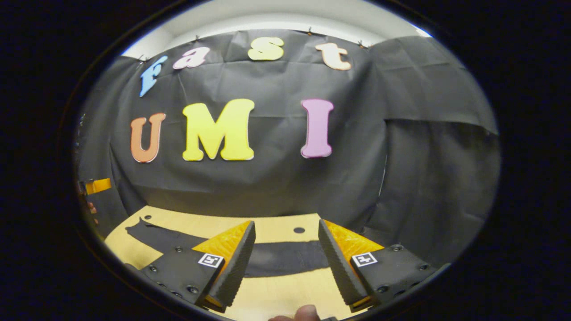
Which is closer: the surface at (x=202, y=253), the surface at (x=244, y=59)?
=> surface at (x=202, y=253)
Does the surface at (x=325, y=239) appear deeper in the image than the surface at (x=284, y=154)?
=> no
Camera-to-surface at (x=275, y=232) range (cm)?
=> 56.1
How far is the surface at (x=332, y=147) from me, looking through this camera (cm)?
=> 64.1
Checking: how far is the surface at (x=244, y=59) from the surface at (x=332, y=147) (cm)?
=> 68.1
